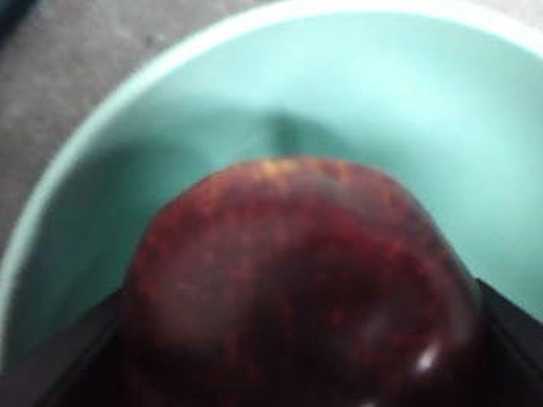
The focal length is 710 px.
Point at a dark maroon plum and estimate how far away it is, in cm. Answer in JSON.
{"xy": [303, 320], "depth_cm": 9.2}
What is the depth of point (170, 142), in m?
0.142
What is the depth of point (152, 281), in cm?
10.3
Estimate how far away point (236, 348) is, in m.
0.093
